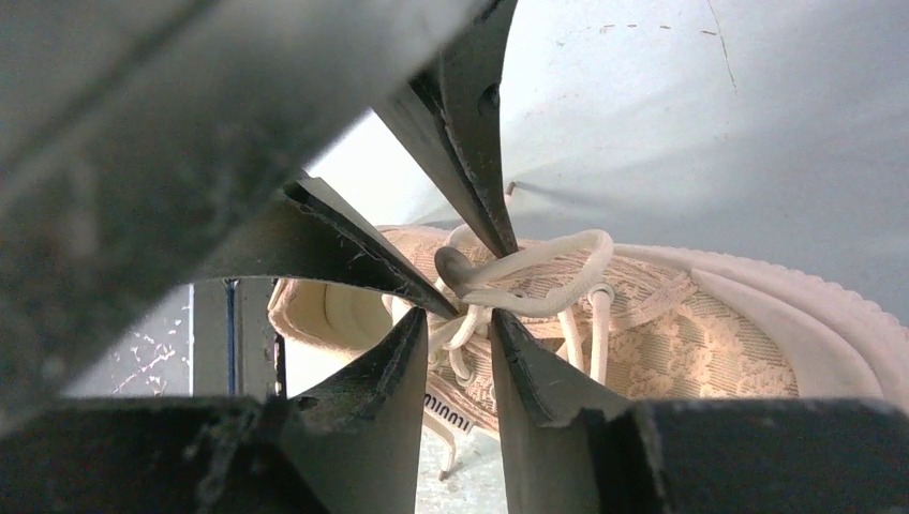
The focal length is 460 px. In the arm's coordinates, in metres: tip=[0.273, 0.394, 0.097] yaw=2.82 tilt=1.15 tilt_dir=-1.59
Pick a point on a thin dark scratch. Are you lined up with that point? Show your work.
Thin dark scratch: pixel (727, 64)
Where the gripper would land if it went straight down: (563, 321)
Offset right in the image ≈ 0.080 m
Offset up in the image ≈ 0.106 m
Image right, in the arm's axes = (cos(yaw), sin(yaw)) = (cos(2.82), sin(2.82)) = (-0.949, 0.316)
Image up, in the arm's axes = (-sin(yaw), cos(yaw)) = (-0.316, -0.949)
Move = offset right * image right + offset up * image up = 0.080 * (-0.949, 0.316) + 0.106 * (-0.316, -0.949) = (-0.109, -0.075) m
Goal = tip + move = (0.273, 0.394) + (-0.109, -0.075) = (0.164, 0.319) m
Distance to move = sqrt((-0.109)^2 + (-0.075)^2) = 0.132 m
Lined up (within 0.02 m)? 0.132 >= 0.02, so no
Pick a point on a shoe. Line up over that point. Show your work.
Shoe: pixel (702, 323)
Where the gripper would land if it went straight down: (563, 321)
Offset right in the image ≈ 0.065 m
Offset up in the image ≈ -0.003 m
Image right, in the arm's axes = (cos(yaw), sin(yaw)) = (cos(2.82), sin(2.82)) = (-0.949, 0.316)
Image up, in the arm's axes = (-sin(yaw), cos(yaw)) = (-0.316, -0.949)
Move = offset right * image right + offset up * image up = 0.065 * (-0.949, 0.316) + (-0.003) * (-0.316, -0.949) = (-0.061, 0.023) m
Goal = tip + move = (0.273, 0.394) + (-0.061, 0.023) = (0.212, 0.417) m
Distance to move = sqrt((-0.061)^2 + 0.023^2) = 0.065 m
Lined up to begin with (within 0.02 m)? 0.065 >= 0.02, so no
